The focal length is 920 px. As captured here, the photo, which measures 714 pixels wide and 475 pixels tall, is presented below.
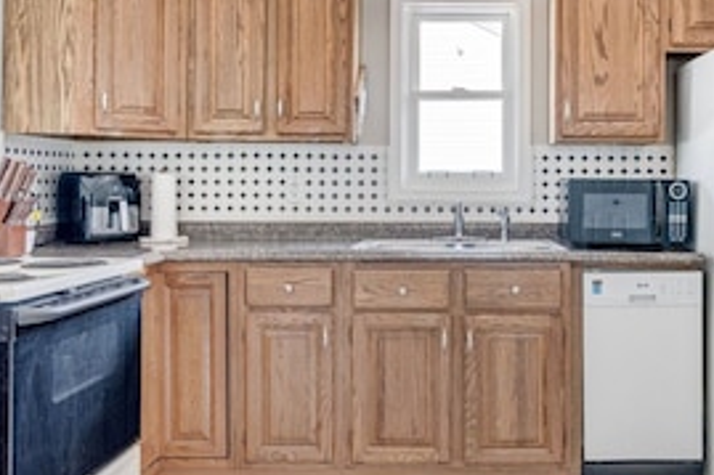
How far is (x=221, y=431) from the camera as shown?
3703 millimetres

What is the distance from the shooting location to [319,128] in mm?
3974

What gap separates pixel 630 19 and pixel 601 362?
145cm

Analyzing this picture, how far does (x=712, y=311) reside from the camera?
3458 millimetres

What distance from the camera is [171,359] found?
146 inches

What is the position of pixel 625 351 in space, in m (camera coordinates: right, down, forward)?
(1.05, 0.44, 3.52)

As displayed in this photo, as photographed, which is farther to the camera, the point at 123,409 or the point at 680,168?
the point at 680,168

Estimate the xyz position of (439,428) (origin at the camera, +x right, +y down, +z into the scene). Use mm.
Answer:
(330, 737, 3603)

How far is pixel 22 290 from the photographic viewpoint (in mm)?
2453

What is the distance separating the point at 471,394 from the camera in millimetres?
3586

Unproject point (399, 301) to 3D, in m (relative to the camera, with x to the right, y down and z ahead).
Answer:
(0.18, 0.24, 3.60)

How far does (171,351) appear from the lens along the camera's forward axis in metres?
3.71

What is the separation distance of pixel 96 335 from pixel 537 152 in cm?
214

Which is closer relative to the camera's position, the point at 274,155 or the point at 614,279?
the point at 614,279

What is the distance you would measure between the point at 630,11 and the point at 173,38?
1.94 meters

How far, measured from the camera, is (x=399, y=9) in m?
4.14

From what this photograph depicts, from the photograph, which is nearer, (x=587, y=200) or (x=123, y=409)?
(x=123, y=409)

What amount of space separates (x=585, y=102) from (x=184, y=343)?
1.92m

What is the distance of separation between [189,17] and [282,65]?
1.44 feet

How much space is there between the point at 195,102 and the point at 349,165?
74cm

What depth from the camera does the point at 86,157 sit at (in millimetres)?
4372
